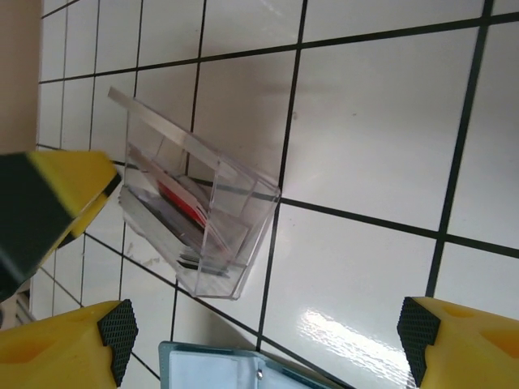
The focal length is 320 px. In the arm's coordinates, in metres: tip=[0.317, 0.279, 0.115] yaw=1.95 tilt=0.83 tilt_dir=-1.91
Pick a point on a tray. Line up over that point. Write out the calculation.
Tray: at (199, 214)
Spot straight below the gripper: (387, 266)
Error right in the picture ≈ -0.095 m
Error up in the picture ≈ 0.029 m
Picture right, in the arm's axes = (cos(yaw), sin(yaw)) = (cos(1.95), sin(1.95)) = (-0.370, 0.929)
Picture up, in the arm's axes = (-sin(yaw), cos(yaw)) = (-0.929, -0.370)
Move = error right · picture right + error up · picture up = -0.095 · (-0.370, 0.929) + 0.029 · (-0.929, -0.370) = (0.008, -0.099) m
Goal = tip + move = (0.317, 0.279) + (0.008, -0.099) = (0.325, 0.180) m
Length of the move = √(0.008² + (-0.099)²) = 0.099 m
Already lined up (within 0.02 m)? 0.099 ≥ 0.02, so no
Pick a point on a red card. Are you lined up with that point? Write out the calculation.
Red card: at (182, 198)
Spot straight below the gripper: (387, 266)
Error right in the picture ≈ -0.109 m
Error up in the picture ≈ 0.040 m
Picture right, in the arm's axes = (cos(yaw), sin(yaw)) = (cos(1.95), sin(1.95)) = (-0.370, 0.929)
Picture up, in the arm's axes = (-sin(yaw), cos(yaw)) = (-0.929, -0.370)
Move = error right · picture right + error up · picture up = -0.109 · (-0.370, 0.929) + 0.040 · (-0.929, -0.370) = (0.003, -0.116) m
Goal = tip + move = (0.317, 0.279) + (0.003, -0.116) = (0.320, 0.163) m
Length of the move = √(0.003² + (-0.116)²) = 0.116 m
Lined up (within 0.02 m)? 0.116 ≥ 0.02, so no
